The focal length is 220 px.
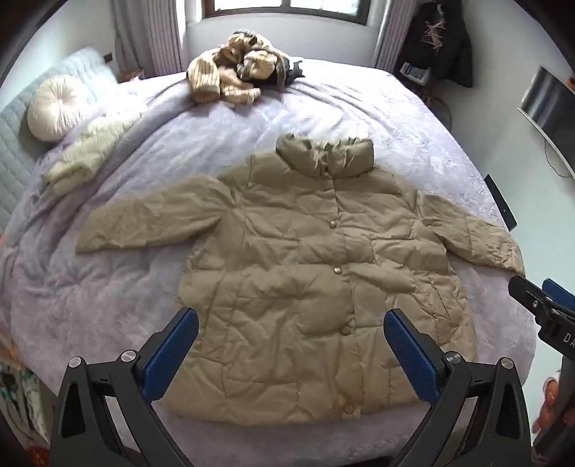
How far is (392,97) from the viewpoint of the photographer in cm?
78.4

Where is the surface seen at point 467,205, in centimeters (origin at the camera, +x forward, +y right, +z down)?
(41.7, 44.2, -10.1)

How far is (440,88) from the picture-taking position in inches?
49.74

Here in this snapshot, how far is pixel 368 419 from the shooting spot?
0.229m

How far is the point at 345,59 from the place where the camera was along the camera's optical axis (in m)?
1.414

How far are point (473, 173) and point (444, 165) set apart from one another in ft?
0.366

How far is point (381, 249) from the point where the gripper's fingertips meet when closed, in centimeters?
25.0

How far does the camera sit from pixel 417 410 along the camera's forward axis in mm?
224

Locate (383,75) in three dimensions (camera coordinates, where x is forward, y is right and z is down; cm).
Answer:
(102.2, 60.9, -109.8)

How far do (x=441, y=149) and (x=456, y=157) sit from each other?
60 millimetres

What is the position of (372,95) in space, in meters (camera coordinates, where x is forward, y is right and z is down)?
(0.785, 0.377, -0.681)

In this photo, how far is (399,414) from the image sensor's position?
8.85 inches

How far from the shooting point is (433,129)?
0.627 meters

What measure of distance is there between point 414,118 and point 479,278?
2.246 ft

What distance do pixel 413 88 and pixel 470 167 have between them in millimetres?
1641

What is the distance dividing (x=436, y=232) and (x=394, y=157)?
0.836 ft

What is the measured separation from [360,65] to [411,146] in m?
1.612

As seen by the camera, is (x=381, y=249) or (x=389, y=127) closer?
(x=381, y=249)

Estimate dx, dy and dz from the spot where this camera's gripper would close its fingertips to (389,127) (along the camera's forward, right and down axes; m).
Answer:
(0.486, 0.334, -0.431)

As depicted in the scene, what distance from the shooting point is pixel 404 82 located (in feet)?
4.656

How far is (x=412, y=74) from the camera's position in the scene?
1276mm
